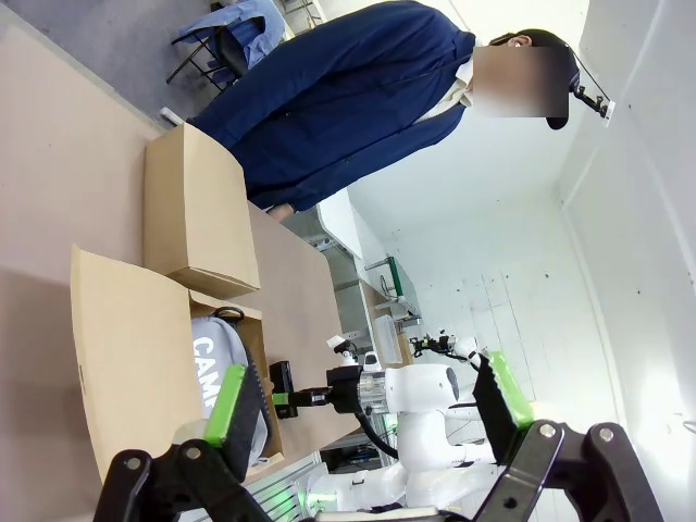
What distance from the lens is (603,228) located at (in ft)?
9.543

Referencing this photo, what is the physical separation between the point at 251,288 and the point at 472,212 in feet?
11.423

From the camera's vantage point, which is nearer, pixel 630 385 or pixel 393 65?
pixel 393 65

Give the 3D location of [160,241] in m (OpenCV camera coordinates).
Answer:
(-0.259, -0.034, 0.502)

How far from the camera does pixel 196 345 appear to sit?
47.6cm

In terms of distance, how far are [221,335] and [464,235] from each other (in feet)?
11.622

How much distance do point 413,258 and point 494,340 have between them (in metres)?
1.122

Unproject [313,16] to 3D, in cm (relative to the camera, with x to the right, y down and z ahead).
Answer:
(-25.8, -187.6, 254.4)

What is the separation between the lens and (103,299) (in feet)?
1.007

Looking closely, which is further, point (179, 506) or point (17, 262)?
point (17, 262)

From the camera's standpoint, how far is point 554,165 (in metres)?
3.231

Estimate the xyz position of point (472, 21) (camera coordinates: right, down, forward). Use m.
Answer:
(0.838, -1.654, 2.206)

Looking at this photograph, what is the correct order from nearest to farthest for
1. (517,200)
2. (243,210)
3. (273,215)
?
(243,210), (273,215), (517,200)

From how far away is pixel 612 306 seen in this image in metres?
2.932

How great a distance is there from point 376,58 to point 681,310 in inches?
102.39

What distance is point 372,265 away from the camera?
2363mm

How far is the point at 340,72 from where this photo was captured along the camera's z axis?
0.776 metres

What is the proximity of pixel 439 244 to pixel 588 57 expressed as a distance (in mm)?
2246

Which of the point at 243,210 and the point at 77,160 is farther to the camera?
the point at 243,210

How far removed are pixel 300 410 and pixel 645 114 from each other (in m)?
2.649

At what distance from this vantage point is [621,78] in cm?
201.4

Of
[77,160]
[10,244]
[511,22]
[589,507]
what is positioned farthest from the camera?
[511,22]

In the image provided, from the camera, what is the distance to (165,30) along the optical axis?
192.5 cm
